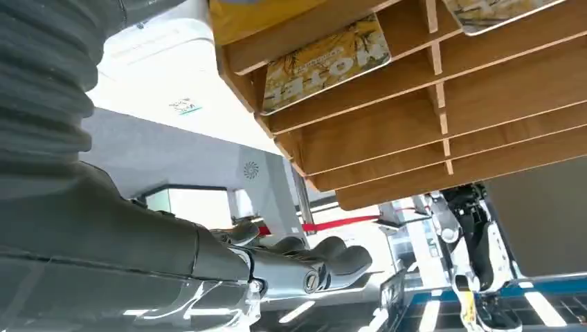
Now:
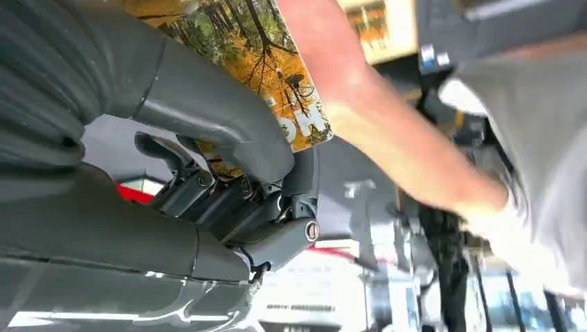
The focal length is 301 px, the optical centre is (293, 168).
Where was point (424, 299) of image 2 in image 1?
[453, 255]
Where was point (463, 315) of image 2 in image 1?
[489, 260]
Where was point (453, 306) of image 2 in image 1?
[479, 255]
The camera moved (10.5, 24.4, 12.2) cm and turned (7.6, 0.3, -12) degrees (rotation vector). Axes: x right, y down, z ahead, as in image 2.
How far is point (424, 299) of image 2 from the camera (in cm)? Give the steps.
Match in image 1: (453, 255)
Lens distortion: small
With the camera's turn undone = (453, 255) rotated by (-7.6, -0.3, 12) degrees = (433, 333)
Parallax in y = 333 − 299 = 34 px
Pixels from centre = 333 − 168 = 165 px
Depth = (focal length × move down − pixels from centre × move ahead) / parallax = (301 × 24.4 − 165 × 12.2) / 34 = (7344.4 − 2013) / 34 = 5331.4 / 34 = 156.8 cm
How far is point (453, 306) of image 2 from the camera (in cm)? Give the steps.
Match in image 1: (479, 255)
Lens distortion: small
With the camera's turn undone = (479, 255) rotated by (-7.6, -0.3, 12) degrees = (460, 339)
Parallax in y = 339 − 306 = 33 px
Pixels from centre = 339 − 168 = 171 px
Depth = (focal length × move down − pixels from centre × move ahead) / parallax = (301 × 24.4 − 171 × 12.2) / 33 = (7344.4 − 2086.2) / 33 = 5258.2 / 33 = 159.3 cm
